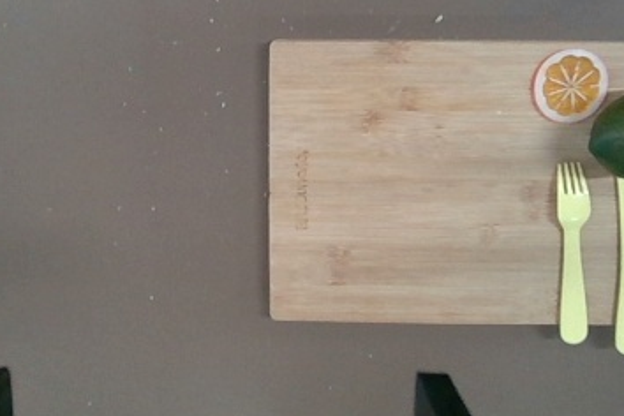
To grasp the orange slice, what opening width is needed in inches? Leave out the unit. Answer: 2
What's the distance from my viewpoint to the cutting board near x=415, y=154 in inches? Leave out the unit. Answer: 22
